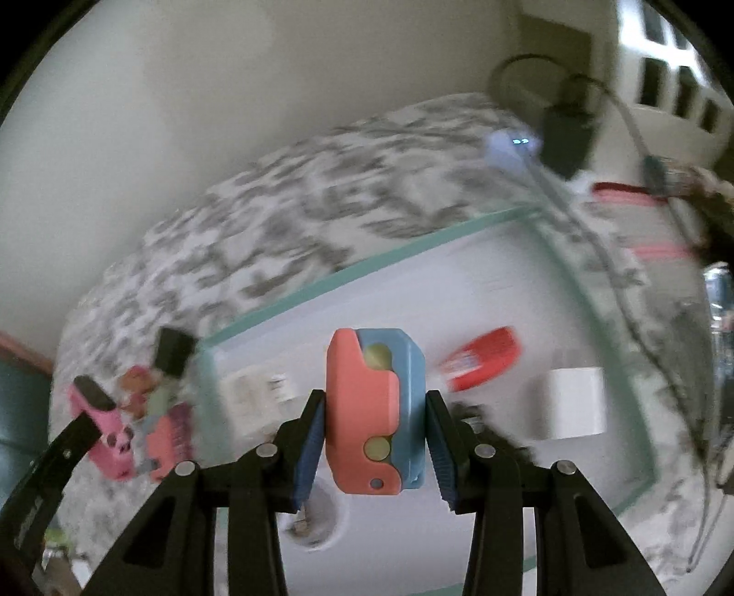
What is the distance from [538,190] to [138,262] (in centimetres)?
60.7

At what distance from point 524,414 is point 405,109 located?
1.359ft

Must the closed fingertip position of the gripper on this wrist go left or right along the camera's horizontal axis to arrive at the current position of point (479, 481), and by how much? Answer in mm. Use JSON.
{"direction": "right", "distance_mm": 29}

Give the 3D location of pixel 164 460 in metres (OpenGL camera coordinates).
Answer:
(-0.194, -0.128, -0.189)

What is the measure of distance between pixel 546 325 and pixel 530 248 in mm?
63

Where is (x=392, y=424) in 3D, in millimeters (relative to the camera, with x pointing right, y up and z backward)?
(8, -37, -99)

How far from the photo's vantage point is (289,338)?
218mm

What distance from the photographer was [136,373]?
22.7 centimetres

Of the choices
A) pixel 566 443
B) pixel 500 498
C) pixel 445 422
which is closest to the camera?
pixel 500 498

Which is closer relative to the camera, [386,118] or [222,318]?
[222,318]

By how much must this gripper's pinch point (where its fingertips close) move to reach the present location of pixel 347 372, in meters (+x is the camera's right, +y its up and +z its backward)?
(-0.010, 0.018, 0.024)

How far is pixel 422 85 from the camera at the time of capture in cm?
33.6

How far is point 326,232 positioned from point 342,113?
0.907 feet

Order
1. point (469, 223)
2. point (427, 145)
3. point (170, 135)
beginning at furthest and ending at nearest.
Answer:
point (170, 135) > point (427, 145) > point (469, 223)

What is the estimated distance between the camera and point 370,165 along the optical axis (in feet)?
0.929

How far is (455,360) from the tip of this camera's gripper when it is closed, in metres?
0.059

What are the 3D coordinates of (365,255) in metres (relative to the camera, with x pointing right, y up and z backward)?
(-0.006, 0.058, -0.235)

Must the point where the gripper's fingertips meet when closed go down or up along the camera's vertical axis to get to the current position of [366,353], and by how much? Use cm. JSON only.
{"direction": "up", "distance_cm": 2.5}

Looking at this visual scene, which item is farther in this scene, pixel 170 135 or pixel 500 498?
pixel 170 135

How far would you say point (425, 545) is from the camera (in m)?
0.136

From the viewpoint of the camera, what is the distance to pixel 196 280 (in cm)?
28.6

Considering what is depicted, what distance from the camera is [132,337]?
0.296m

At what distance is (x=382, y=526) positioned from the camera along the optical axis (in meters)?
0.147

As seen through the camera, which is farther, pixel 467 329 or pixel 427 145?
pixel 427 145

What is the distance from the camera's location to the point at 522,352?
0.168 meters

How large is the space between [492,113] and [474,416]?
38.6 cm

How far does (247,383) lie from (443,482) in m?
0.156
